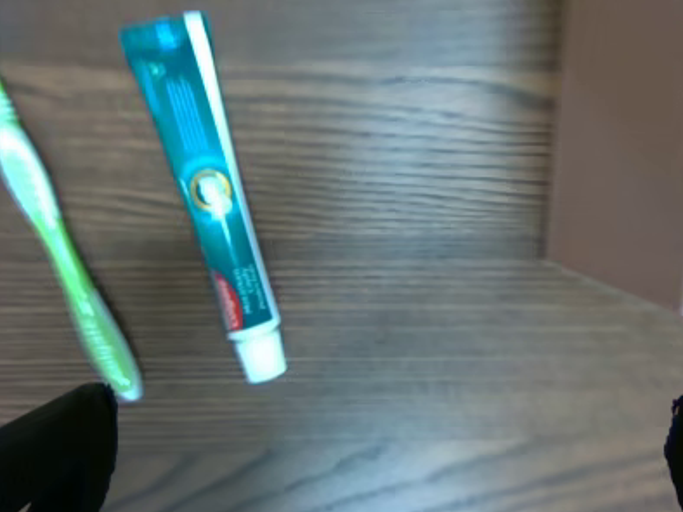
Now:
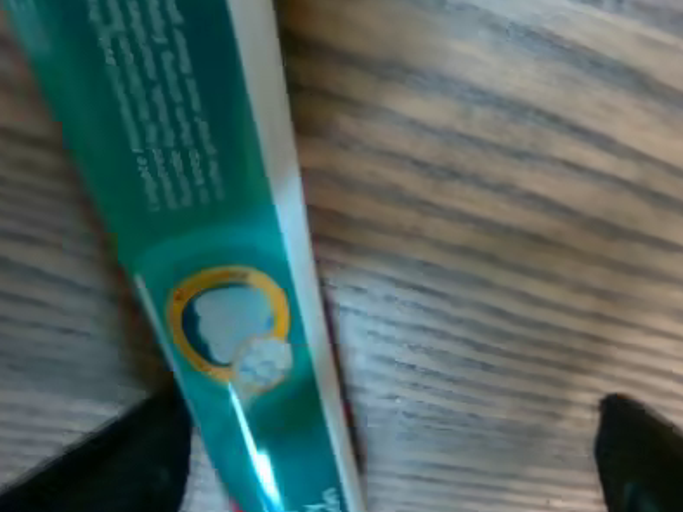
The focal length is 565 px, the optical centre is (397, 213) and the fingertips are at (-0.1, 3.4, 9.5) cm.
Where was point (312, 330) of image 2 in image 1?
[238, 195]
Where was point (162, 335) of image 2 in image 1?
[187, 194]
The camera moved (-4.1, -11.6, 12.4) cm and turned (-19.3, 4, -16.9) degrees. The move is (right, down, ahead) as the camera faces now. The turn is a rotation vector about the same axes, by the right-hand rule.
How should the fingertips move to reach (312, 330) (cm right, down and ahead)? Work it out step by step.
Match in image 1: (238, 195)
Lens distortion: small
Corrected for the turn = (238, 195) rotated by (19.3, -4, 16.9) degrees = (222, -64)
Shift in y = -64 - 330 = -394 px
Pixels from centre = -64 - 213 = -277 px
Depth = (focal length * move down - pixels from centre * move ahead) / shift = (565 * (-11.6) - (-277) * 12.4) / (-394) = (-6554 - (-3434.8)) / (-394) = -3119.2 / (-394) = 7.9 cm
Right of the camera = (x - centre x) * depth / focal length = (312 - 397) * 7.9 / 565 = -1.2 cm
Down from the camera = (y - centre y) * depth / focal length = (330 - 213) * 7.9 / 565 = 1.6 cm
Offset = (right, down, depth) - fingertips = (-1.2, 1.6, 7.9) - (-0.1, 3.4, 9.5) = (-1.1, -1.8, -1.6) cm
Would the fingertips close on that exact spot? no
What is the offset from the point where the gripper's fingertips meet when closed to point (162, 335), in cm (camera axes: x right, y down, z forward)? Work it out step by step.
Match in image 1: (187, 194)
Lens distortion: small
Corrected for the turn = (187, 194) rotated by (19.3, -4, 16.9) degrees = (166, -84)
Shift in y = -84 - 335 = -419 px
Pixels from centre = -84 - 213 = -297 px
Depth = (focal length * move down - pixels from centre * move ahead) / shift = (565 * (-11.6) - (-297) * 12.4) / (-419) = (-6554 - (-3682.8)) / (-419) = -2871.2 / (-419) = 6.9 cm
Right of the camera = (x - centre x) * depth / focal length = (162 - 397) * 6.9 / 565 = -2.9 cm
Down from the camera = (y - centre y) * depth / focal length = (335 - 213) * 6.9 / 565 = 1.5 cm
Offset = (right, down, depth) - fingertips = (-2.9, 1.5, 6.9) - (-0.1, 3.4, 9.5) = (-2.8, -1.9, -2.6) cm
Would the fingertips close on that exact spot? no
